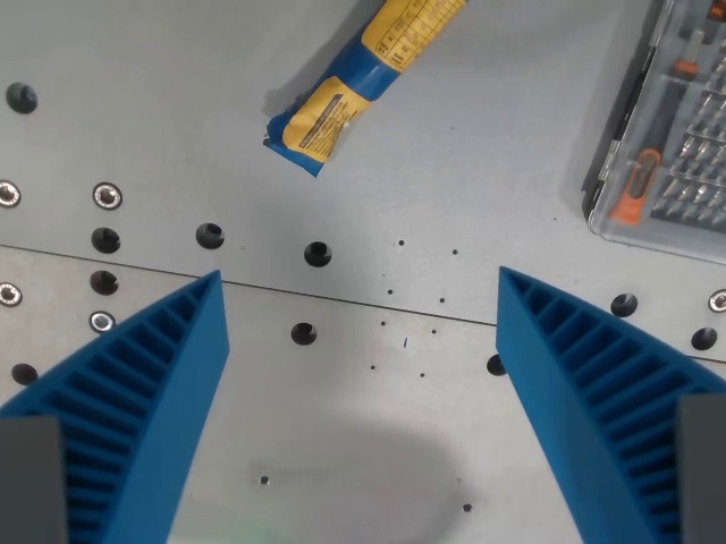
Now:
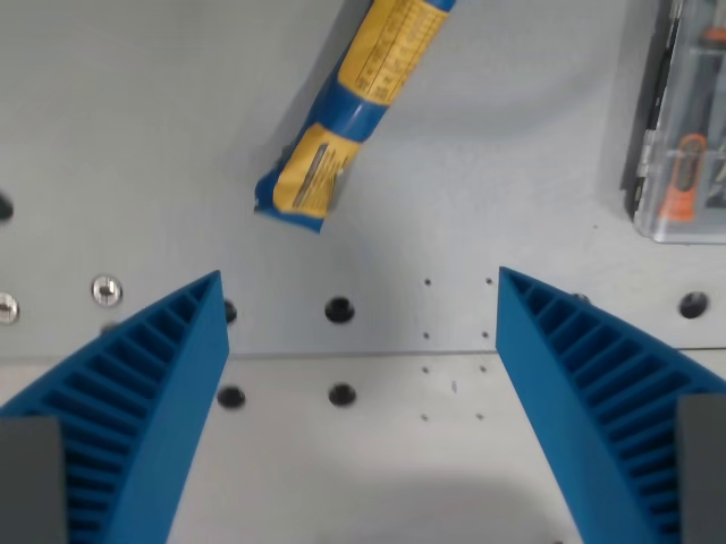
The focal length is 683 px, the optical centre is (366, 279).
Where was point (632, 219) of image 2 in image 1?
[587, 217]
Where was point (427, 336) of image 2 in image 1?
[390, 292]
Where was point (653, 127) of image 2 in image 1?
[619, 138]
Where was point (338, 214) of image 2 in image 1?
[335, 164]
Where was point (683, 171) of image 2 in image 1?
[637, 181]
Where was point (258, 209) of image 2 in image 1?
[267, 142]
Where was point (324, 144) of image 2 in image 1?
[339, 95]
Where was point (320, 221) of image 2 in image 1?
[320, 166]
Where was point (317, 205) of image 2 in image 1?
[320, 150]
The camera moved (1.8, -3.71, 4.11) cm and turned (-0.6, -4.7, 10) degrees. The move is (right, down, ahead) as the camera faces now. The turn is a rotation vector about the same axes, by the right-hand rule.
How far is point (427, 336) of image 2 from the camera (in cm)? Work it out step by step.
Match in image 1: (390, 292)
Lens distortion: small
Without the rotation = (390, 292) rotated by (0.6, 4.7, -10) degrees = (447, 276)
Shift in y = 276 - 336 = -60 px
Pixels from centre = 276 - 279 = -3 px
Depth = (focal length × move down - pixels from centre × move ahead) / shift = (683 × (-3.71) - (-3) × 4.11) / (-60) = (-2533.93 - (-12.33)) / (-60) = -2521.6 / (-60) = 42.0 cm
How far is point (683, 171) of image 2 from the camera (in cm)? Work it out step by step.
Match in image 1: (637, 181)
Lens distortion: small
Without the rotation = (637, 181) rotated by (0.6, 4.7, -10) degrees = (682, 118)
Shift in y = 118 - 171 = -53 px
Pixels from centre = 118 - 279 = -161 px
Depth = (focal length × move down - pixels from centre × move ahead) / shift = (683 × (-3.71) - (-161) × 4.11) / (-53) = (-2533.93 - (-661.71)) / (-53) = -1872.22 / (-53) = 35.3 cm
